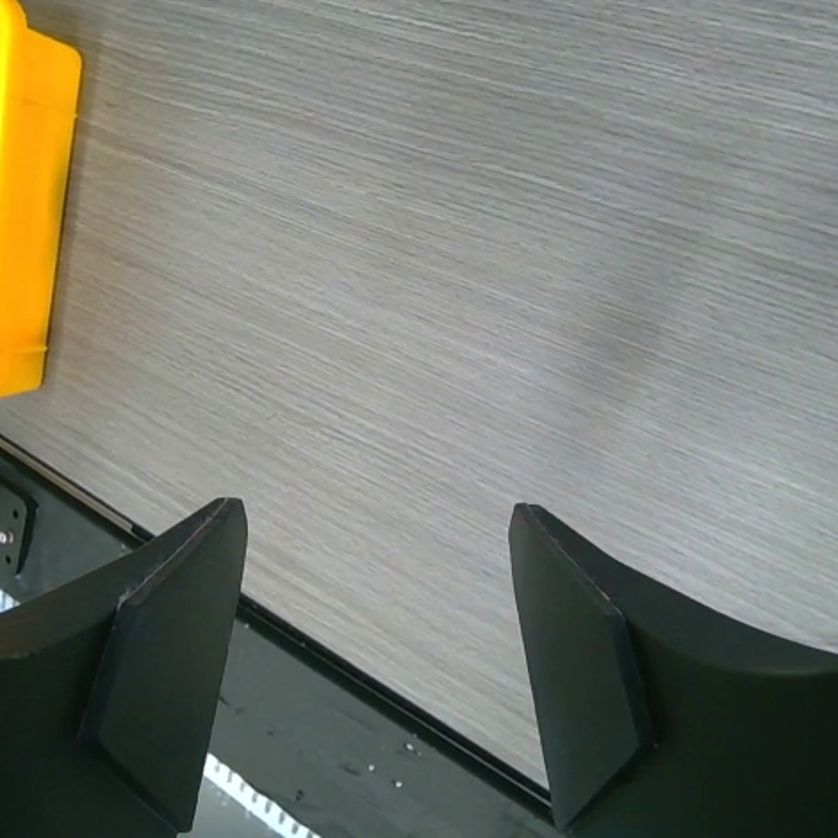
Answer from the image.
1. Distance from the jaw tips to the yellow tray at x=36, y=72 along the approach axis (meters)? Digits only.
0.318
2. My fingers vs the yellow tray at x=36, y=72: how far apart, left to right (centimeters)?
left 19.4
